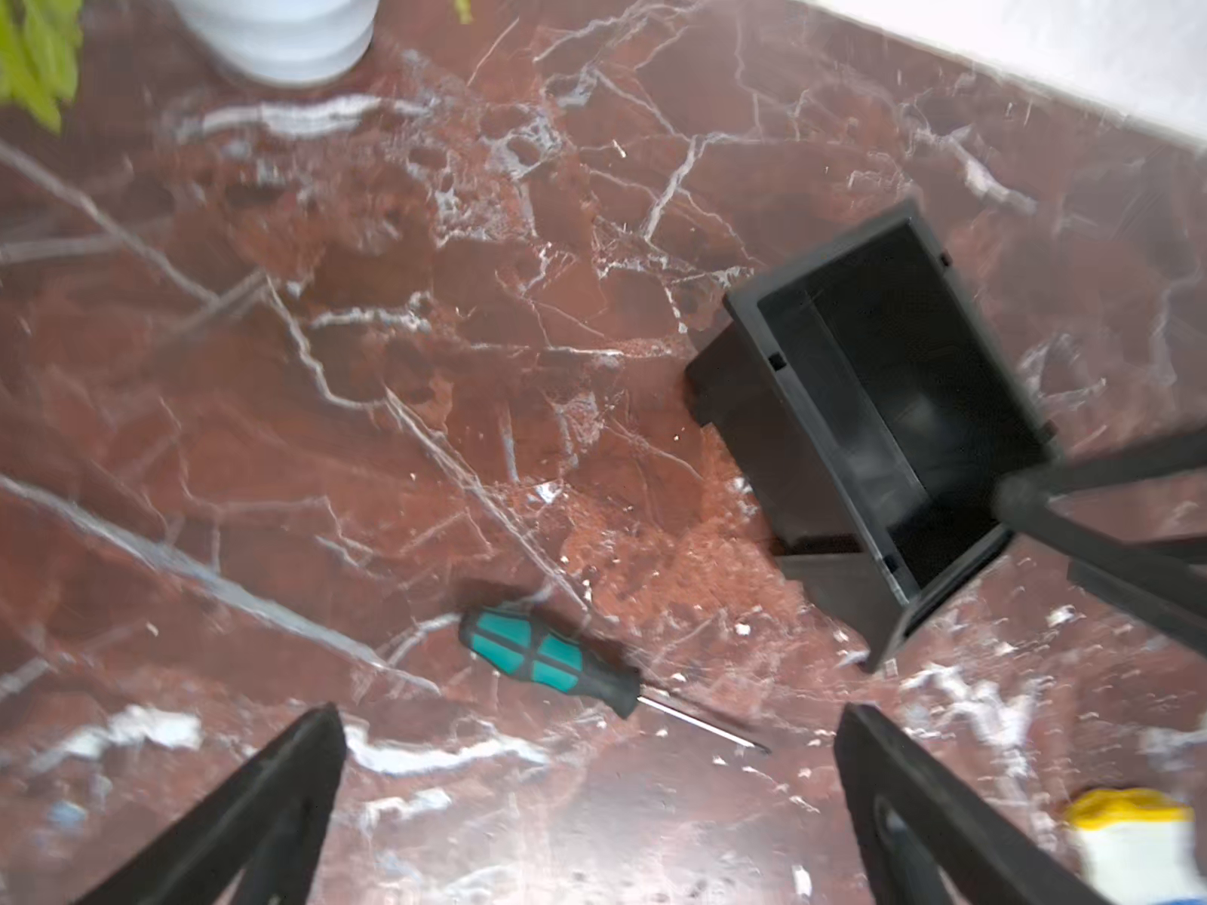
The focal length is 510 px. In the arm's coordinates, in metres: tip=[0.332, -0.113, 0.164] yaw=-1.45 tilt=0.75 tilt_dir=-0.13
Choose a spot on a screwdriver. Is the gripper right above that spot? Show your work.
Screwdriver: at (544, 658)
Spot straight below the gripper: (514, 659)
Offset right in the picture ≈ 0.013 m
Offset up in the picture ≈ 0.000 m
Picture right, in the arm's axes = (cos(yaw), sin(yaw)) = (cos(-1.45), sin(-1.45)) = (0.121, -0.993)
Picture up, in the arm's axes = (-sin(yaw), cos(yaw)) = (0.993, 0.121)
Move = offset right × picture right + offset up × picture up = 0.013 × (0.121, -0.993) + 0.000 × (0.993, 0.121) = (0.002, -0.013) m
New position = tip + move = (0.332, -0.113) + (0.002, -0.013) = (0.334, -0.126) m
Distance to move = √(0.002² + (-0.013)²) = 0.013 m
Lined up (within 0.02 m)? 0.013 < 0.02, so yes
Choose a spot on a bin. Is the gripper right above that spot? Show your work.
Bin: at (744, 424)
Spot straight below the gripper: (514, 659)
Offset right in the picture ≈ 0.112 m
Offset up in the picture ≈ 0.103 m
Picture right, in the arm's axes = (cos(yaw), sin(yaw)) = (cos(-1.45), sin(-1.45)) = (0.121, -0.993)
Picture up, in the arm's axes = (-sin(yaw), cos(yaw)) = (0.993, 0.121)
Move = offset right × picture right + offset up × picture up = 0.112 × (0.121, -0.993) + 0.103 × (0.993, 0.121) = (0.116, -0.099) m
New position = tip + move = (0.332, -0.113) + (0.116, -0.099) = (0.448, -0.212) m
Distance to move = √(0.116² + (-0.099)²) = 0.153 m
Lined up (within 0.02 m)? 0.153 ≥ 0.02, so no
